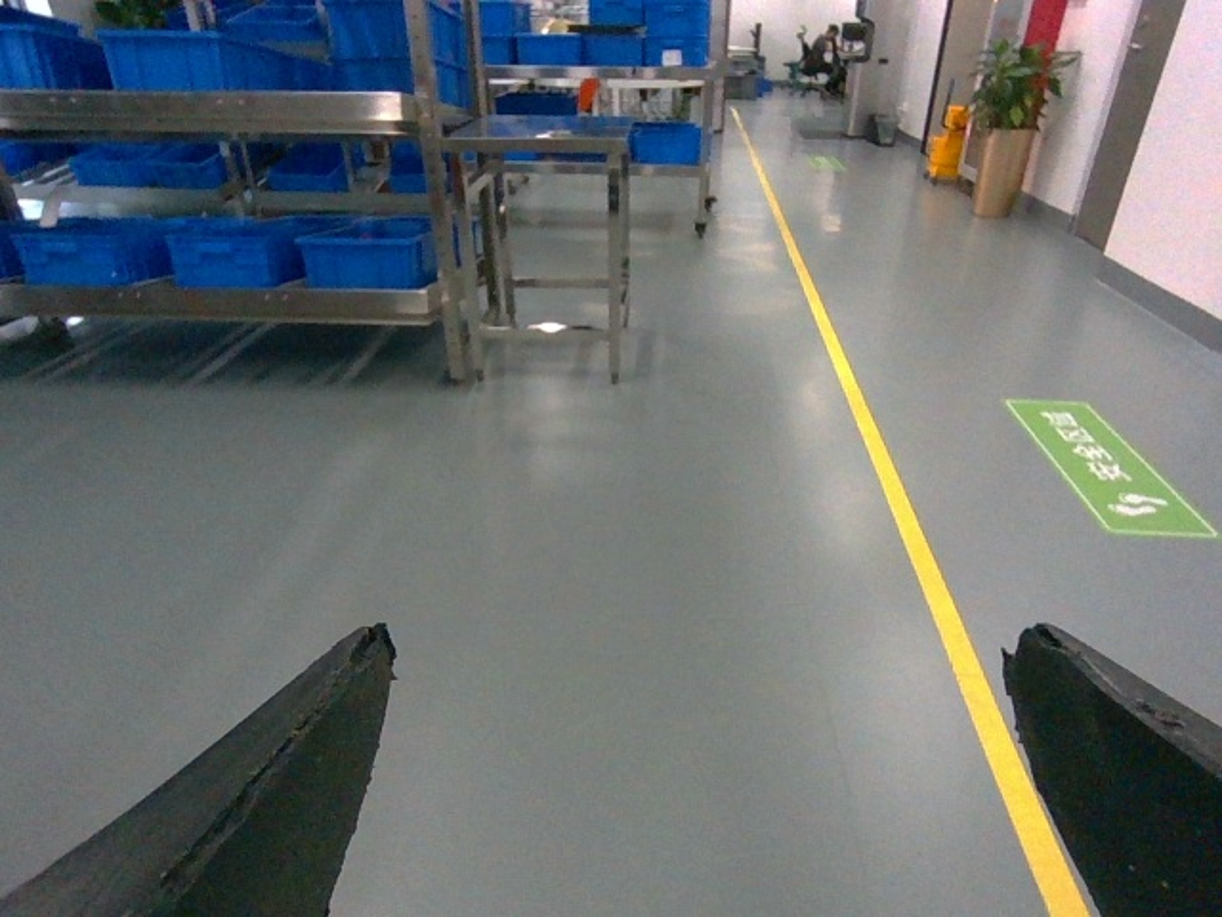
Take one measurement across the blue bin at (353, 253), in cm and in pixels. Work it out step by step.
Actual size: about 39.1 cm
Opposite edges: (302, 253), (434, 253)
Size in pixels = 434 - 302 = 132 px
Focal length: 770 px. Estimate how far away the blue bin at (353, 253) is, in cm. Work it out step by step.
Depth = focal length * actual size / size in pixels = 770 * 39.1 / 132 = 228.1 cm
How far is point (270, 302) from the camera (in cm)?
235.7
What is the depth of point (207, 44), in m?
2.071
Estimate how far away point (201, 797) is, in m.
0.068
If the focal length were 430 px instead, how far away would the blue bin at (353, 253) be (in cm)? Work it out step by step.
Depth = focal length * actual size / size in pixels = 430 * 39.1 / 132 = 127.4 cm
